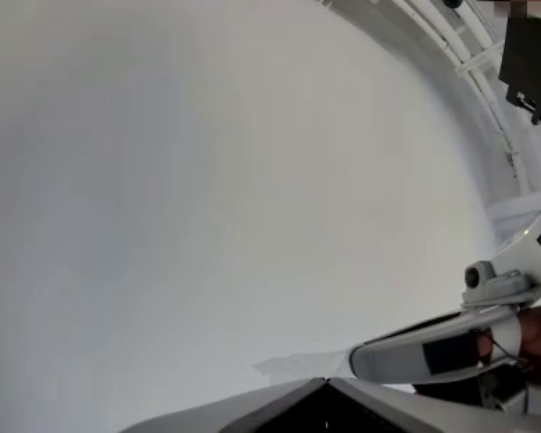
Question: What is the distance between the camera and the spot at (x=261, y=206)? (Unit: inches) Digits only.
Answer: 16.9

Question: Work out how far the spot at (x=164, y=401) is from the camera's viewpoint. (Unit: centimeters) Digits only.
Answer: 26.8

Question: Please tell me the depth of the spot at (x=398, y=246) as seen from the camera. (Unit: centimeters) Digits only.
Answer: 52.8

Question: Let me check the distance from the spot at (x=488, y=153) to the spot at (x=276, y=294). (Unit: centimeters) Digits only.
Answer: 215.4

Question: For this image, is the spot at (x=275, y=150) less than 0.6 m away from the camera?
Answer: Yes.

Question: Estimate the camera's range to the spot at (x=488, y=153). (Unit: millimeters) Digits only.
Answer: 1233

